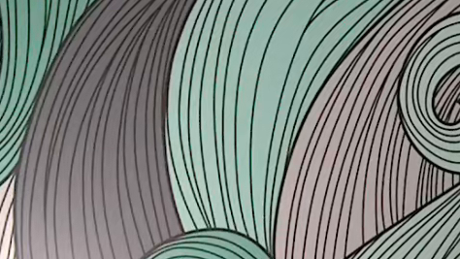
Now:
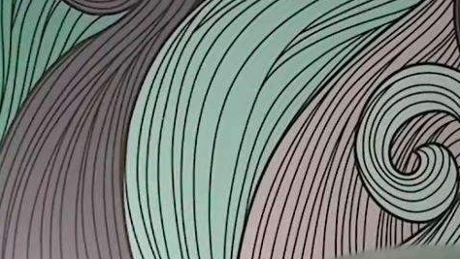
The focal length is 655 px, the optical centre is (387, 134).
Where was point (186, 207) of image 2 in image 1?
[228, 150]
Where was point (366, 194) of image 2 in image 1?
[408, 144]
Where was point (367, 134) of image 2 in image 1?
[410, 82]
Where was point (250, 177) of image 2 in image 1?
[292, 122]
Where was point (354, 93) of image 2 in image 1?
[398, 40]
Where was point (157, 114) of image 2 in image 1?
[200, 54]
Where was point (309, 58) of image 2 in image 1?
[353, 2]
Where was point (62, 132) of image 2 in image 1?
[104, 70]
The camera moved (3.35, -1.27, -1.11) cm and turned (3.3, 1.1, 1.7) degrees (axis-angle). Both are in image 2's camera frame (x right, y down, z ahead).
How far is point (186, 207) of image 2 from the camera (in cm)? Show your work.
Same point in image 1: (228, 150)
Lens distortion: small, but non-square pixels can throw off triangulation
Estimated depth ≈ 69.9 cm
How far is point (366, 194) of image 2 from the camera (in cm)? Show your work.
Same point in image 1: (408, 144)
Lens distortion: small
Without the rotation = (408, 144) rotated by (-3.3, -1.1, -1.7) degrees = (396, 181)
Disparity in x = 396 − 366 = 30 px
Pixels from centre = 396 − 387 = 9 px
Depth = (focal length × move right − pixels from centre × move ahead) ÷ disparity = (655 × 3.35 − 9 × (-1.11)) ÷ 30 = (2194.25 − (-9.99)) ÷ 30 = 2204.24 ÷ 30 = 73.5 cm
